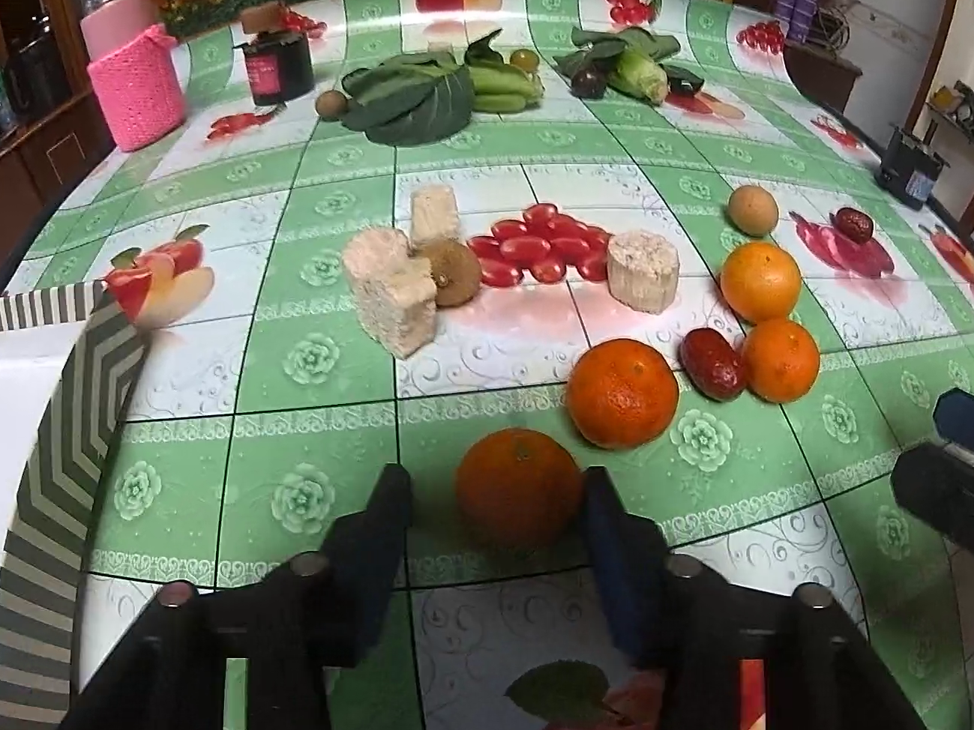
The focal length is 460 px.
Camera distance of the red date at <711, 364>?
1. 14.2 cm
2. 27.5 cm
1
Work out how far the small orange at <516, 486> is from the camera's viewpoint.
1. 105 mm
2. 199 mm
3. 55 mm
1
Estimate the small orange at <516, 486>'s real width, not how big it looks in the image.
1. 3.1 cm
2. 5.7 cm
1
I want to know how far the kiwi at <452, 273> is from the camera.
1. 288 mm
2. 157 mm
2
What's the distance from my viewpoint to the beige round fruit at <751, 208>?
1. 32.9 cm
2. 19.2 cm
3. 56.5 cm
2
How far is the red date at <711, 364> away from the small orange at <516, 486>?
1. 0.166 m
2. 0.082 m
2
